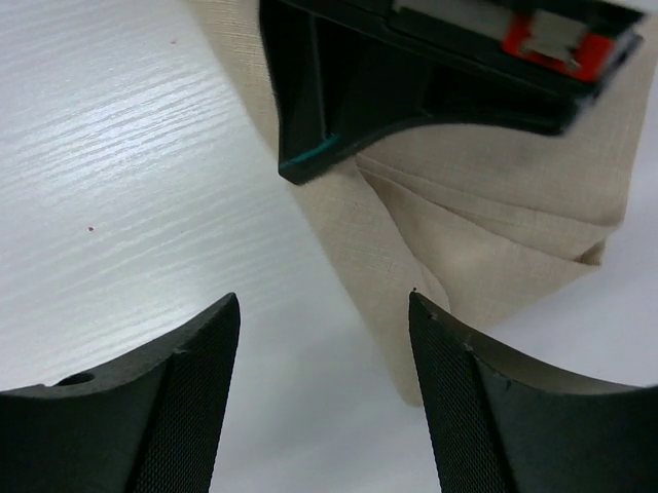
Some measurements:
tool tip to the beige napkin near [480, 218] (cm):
11.1
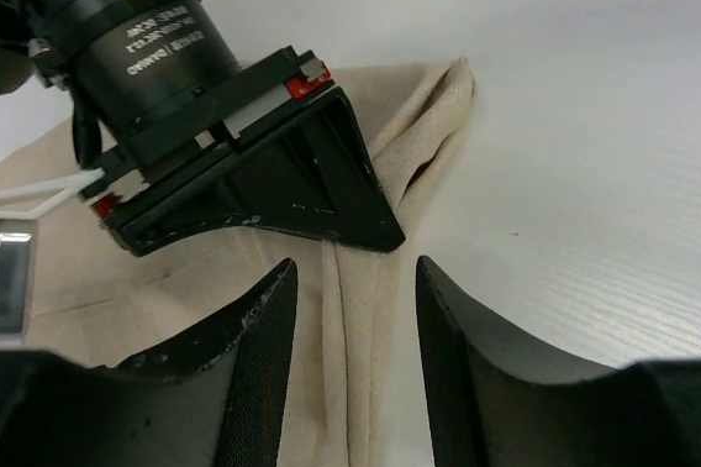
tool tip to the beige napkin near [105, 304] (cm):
20.9
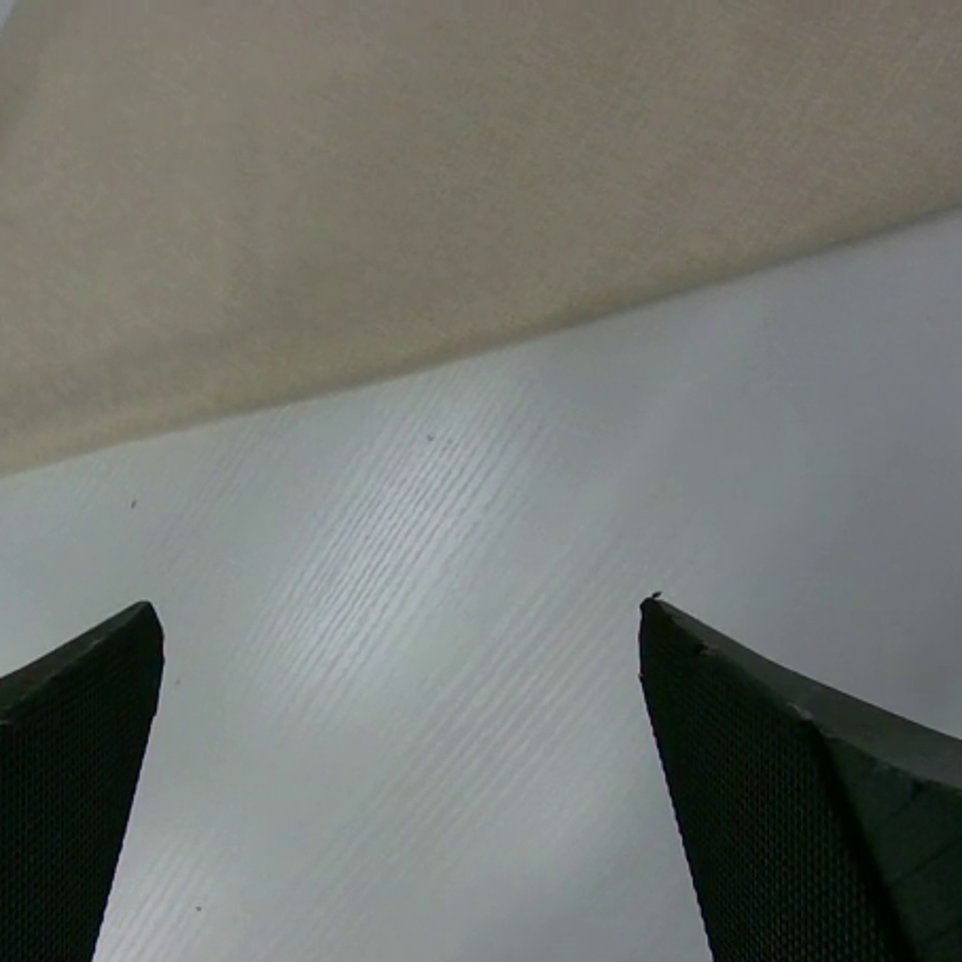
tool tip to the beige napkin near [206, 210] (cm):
28.3
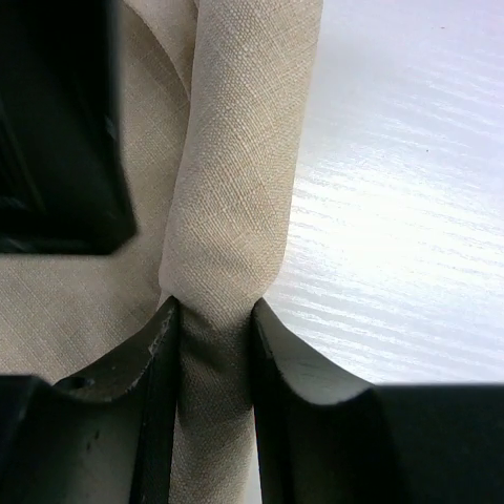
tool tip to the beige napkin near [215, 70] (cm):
7.9
